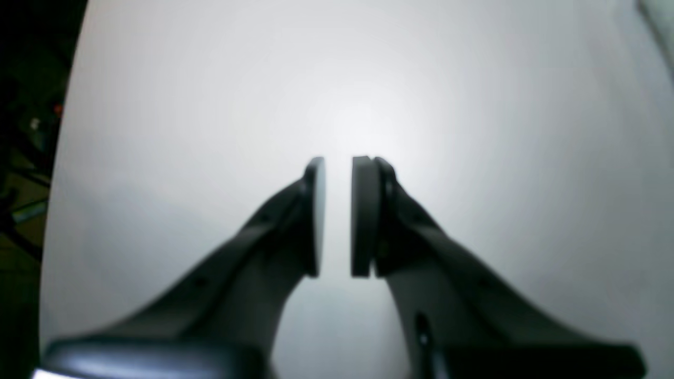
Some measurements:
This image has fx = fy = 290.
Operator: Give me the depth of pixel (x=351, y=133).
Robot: 21.4 cm
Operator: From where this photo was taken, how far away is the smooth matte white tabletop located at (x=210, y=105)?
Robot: 28.1 cm
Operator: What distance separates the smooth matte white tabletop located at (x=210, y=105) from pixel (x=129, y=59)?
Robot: 19.7 cm
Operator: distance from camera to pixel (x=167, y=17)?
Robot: 35.6 cm
